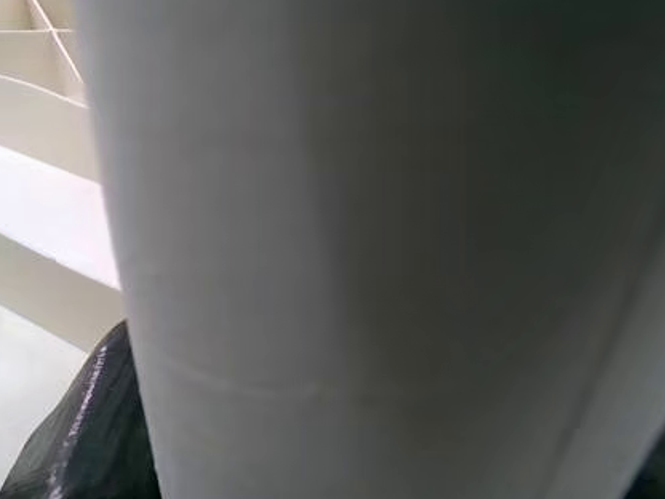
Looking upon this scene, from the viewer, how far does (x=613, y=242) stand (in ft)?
0.162

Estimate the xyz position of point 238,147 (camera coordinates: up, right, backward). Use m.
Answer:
(0.008, -0.007, -0.048)

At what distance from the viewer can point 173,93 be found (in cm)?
4.9

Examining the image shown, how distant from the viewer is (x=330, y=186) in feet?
0.155

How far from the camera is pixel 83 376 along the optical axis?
0.221 ft

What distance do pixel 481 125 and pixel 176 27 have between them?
2.3 centimetres

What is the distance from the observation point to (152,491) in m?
0.059

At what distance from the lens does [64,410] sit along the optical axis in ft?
0.206

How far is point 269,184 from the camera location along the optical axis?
49 mm

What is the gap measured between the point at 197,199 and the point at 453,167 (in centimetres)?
2.0

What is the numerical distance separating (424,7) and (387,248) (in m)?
0.017

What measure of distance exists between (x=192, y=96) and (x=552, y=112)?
0.026 m

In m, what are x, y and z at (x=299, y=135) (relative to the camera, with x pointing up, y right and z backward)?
(0.008, -0.002, -0.046)

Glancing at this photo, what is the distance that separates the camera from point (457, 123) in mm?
44

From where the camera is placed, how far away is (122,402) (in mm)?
62

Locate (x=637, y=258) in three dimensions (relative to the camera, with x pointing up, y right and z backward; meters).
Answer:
(-0.001, 0.023, -0.051)
